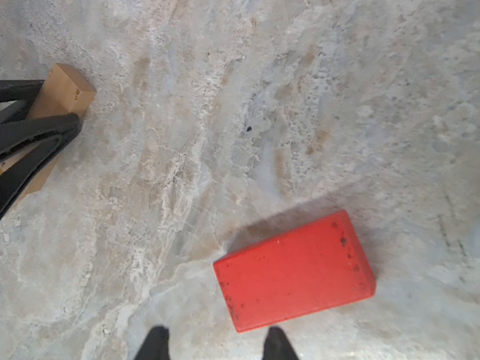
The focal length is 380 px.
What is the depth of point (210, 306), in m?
0.186
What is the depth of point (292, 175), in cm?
16.8
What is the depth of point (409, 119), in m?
0.147
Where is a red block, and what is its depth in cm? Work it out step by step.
Position in the image: (294, 271)
Endpoints: (226, 303), (364, 250)
Size in the image = sqrt((364 - 226)^2 + (303 - 250)^2) = 148 px
True size ≈ 6.3 cm
Depth = focal length * true size / size in the image = 380 * 6.3 / 148 = 16.2 cm
